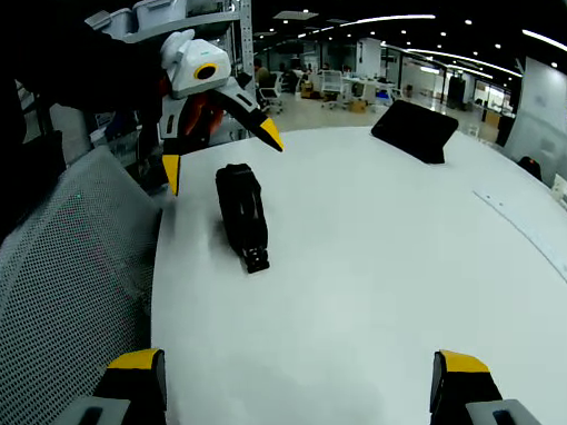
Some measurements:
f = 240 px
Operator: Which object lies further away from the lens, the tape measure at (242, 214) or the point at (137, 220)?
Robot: the point at (137, 220)
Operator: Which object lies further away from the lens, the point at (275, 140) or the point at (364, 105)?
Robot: the point at (364, 105)
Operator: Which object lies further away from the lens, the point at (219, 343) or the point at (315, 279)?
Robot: the point at (315, 279)
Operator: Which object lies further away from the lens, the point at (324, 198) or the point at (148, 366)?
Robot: the point at (324, 198)
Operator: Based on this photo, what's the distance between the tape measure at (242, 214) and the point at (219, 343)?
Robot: 13.4 centimeters
